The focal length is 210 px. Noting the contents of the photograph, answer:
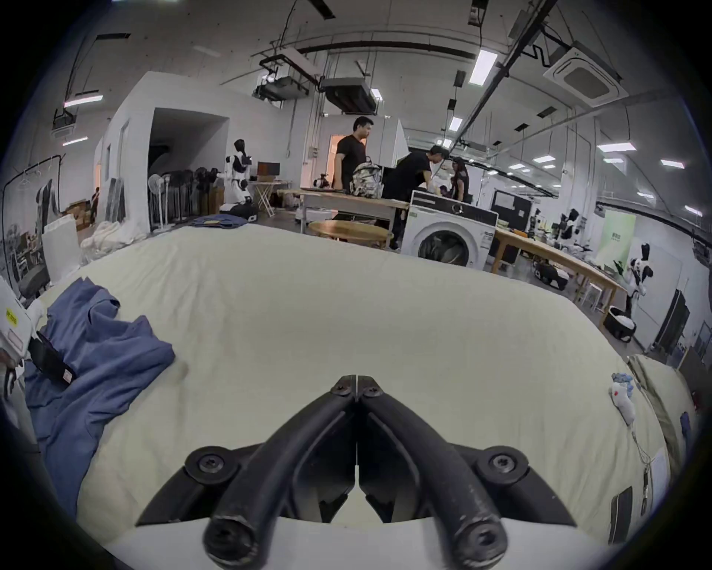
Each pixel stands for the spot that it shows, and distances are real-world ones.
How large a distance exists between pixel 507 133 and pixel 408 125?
408.5 centimetres

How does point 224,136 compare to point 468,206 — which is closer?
point 468,206

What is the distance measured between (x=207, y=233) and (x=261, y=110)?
5.607m

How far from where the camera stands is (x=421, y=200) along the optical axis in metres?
1.206

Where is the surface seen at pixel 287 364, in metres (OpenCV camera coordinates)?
(-0.101, 0.116, 0.286)

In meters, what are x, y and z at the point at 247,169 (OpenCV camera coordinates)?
(-1.945, -2.085, 3.101)

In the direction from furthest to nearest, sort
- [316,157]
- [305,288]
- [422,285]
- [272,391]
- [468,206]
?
[316,157]
[468,206]
[422,285]
[305,288]
[272,391]

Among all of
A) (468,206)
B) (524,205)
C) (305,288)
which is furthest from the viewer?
(524,205)

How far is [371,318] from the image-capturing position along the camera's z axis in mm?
420

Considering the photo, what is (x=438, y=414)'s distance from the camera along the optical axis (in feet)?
0.783

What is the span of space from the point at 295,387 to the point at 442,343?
276 mm

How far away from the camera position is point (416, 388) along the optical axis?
27.9 cm

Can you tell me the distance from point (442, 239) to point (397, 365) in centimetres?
119.1

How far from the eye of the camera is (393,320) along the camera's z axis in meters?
0.425

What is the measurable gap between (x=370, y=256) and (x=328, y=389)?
0.578 metres

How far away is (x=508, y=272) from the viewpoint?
3.215 metres

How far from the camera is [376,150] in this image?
5253 mm

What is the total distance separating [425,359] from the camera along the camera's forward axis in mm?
335

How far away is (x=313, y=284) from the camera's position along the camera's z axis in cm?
51.6

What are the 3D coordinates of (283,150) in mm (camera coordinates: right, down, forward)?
(-2089, -3904, 5072)

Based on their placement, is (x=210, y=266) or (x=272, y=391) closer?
(x=272, y=391)

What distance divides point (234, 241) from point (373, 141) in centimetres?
604.5

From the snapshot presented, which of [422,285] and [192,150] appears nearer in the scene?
[422,285]
